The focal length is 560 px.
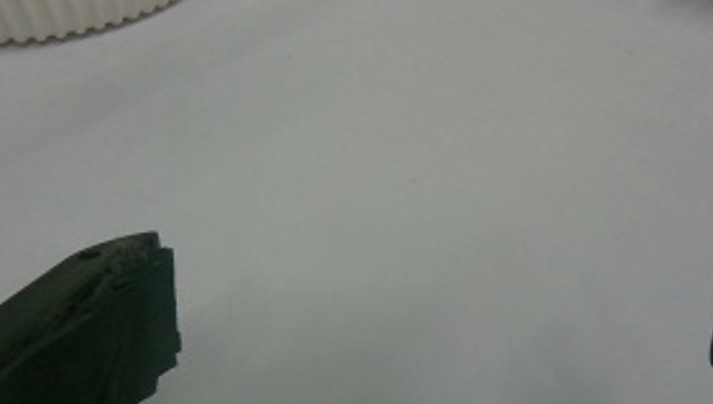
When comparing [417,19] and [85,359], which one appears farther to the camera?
[417,19]

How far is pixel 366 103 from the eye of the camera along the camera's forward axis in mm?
219

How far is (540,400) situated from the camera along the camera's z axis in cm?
13.8

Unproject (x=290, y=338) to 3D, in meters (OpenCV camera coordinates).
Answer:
(-0.018, 0.036, 0.147)

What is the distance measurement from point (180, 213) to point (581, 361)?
0.126 m

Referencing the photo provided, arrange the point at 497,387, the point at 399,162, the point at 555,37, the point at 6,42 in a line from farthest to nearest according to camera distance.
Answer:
the point at 555,37, the point at 6,42, the point at 399,162, the point at 497,387

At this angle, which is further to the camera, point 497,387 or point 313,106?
point 313,106

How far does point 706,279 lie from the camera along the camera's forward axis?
16.9 centimetres

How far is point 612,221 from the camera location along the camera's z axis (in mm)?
184

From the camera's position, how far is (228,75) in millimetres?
226

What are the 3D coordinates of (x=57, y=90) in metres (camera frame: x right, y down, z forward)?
(-0.110, -0.041, 0.213)

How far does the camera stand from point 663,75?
0.815ft

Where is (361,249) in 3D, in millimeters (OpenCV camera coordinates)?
(2, 15, 170)

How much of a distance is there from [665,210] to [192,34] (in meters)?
0.201

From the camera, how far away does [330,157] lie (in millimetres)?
197

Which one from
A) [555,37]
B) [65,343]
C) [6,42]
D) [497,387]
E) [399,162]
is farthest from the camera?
[555,37]

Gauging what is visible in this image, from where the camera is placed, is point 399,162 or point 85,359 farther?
point 399,162

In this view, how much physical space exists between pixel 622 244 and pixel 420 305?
0.242 feet

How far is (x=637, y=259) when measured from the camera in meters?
0.173

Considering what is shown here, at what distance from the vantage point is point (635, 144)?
21.3 cm

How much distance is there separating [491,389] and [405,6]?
19.8 centimetres

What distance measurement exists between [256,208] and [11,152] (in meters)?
0.084

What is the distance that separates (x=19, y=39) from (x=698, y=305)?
263mm
